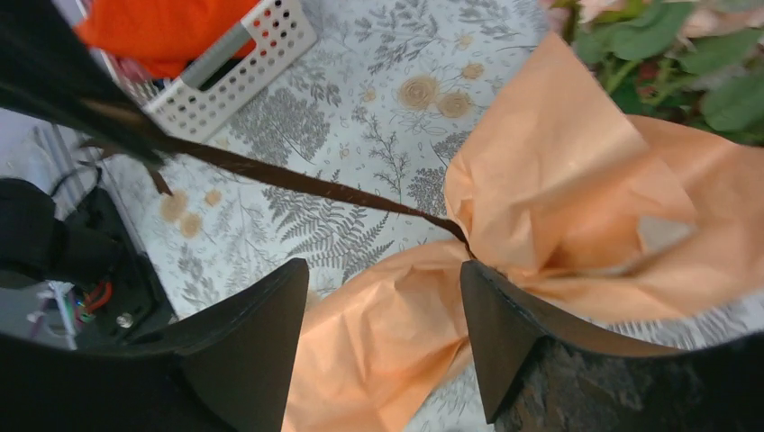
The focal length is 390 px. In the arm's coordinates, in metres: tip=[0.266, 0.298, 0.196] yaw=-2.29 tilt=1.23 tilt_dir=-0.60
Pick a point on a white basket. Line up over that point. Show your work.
White basket: at (186, 110)
Spot straight below the gripper: (446, 307)
Error right in the picture: about -0.263 m
Error up in the picture: about 0.212 m
Picture right, in the arm's axes = (cos(yaw), sin(yaw)) = (cos(-2.29), sin(-2.29)) = (-0.659, -0.752)
Picture up, in the arm's axes = (-sin(yaw), cos(yaw)) = (0.752, -0.659)
Move = error right * picture right + error up * picture up = -0.263 * (-0.659, -0.752) + 0.212 * (0.752, -0.659) = (0.333, 0.058) m
Goal = tip + move = (0.266, 0.298) + (0.333, 0.058) = (0.599, 0.356) m
Length of the move = sqrt(0.333^2 + 0.058^2) = 0.338 m
Lined up before the move (within 0.02 m)? 0.338 >= 0.02, so no
